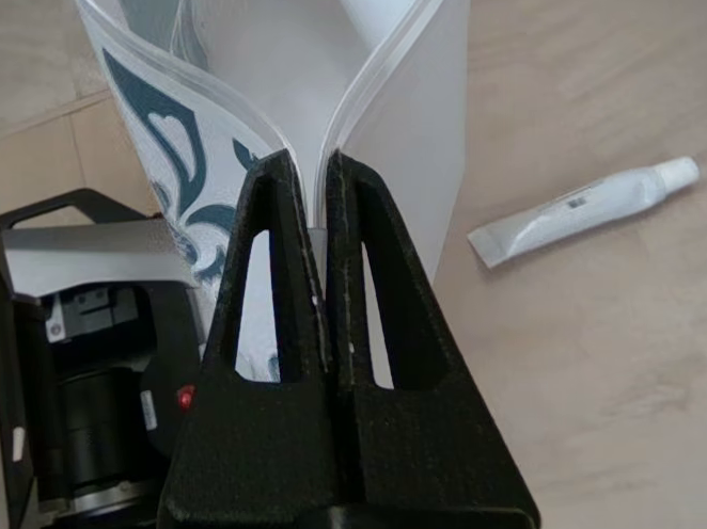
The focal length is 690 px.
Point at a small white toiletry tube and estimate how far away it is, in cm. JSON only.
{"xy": [580, 212], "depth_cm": 22.1}
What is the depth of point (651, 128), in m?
0.233
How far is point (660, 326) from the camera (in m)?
0.208
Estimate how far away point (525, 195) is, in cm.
23.4
